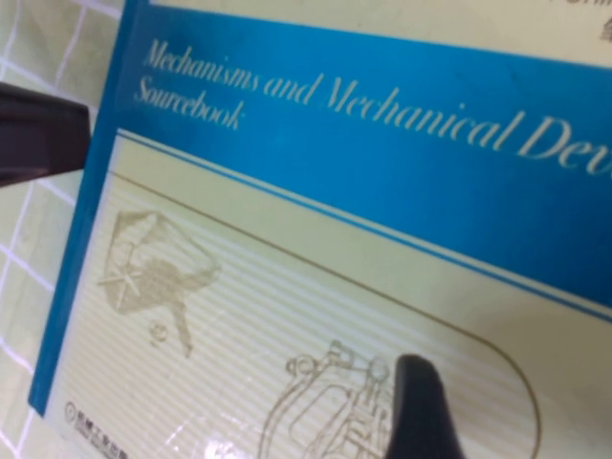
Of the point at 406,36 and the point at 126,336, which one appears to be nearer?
the point at 406,36

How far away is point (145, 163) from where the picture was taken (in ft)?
0.657

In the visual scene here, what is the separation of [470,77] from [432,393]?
0.258 feet

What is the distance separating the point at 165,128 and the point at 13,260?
12.0 centimetres

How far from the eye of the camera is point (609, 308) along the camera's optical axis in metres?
0.122

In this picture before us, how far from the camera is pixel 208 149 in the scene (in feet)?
0.604

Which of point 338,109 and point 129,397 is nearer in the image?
point 338,109

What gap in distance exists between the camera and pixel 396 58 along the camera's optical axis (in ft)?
0.493

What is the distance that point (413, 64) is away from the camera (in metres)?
0.148

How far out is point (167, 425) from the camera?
195 mm

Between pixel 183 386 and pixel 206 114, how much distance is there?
3.51 inches

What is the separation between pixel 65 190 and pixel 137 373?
0.090 meters

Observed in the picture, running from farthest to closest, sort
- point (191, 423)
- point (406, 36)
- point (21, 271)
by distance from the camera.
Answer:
1. point (21, 271)
2. point (191, 423)
3. point (406, 36)

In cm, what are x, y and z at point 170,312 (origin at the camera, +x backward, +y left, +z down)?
(-19.5, 4.5, 2.3)

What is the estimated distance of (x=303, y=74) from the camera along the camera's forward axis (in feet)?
0.543

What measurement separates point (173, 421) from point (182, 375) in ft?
0.053

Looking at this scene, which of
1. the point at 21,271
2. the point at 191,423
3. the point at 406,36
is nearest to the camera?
the point at 406,36

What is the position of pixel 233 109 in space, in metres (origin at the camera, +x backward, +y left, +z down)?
(-0.179, 0.022, -0.041)

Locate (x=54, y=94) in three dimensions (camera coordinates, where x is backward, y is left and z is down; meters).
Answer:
(-0.248, 0.106, -0.063)

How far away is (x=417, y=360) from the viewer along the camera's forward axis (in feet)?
0.369

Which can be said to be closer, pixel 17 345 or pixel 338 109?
pixel 338 109

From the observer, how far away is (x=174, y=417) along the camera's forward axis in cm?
19.4

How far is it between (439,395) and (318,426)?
71 millimetres
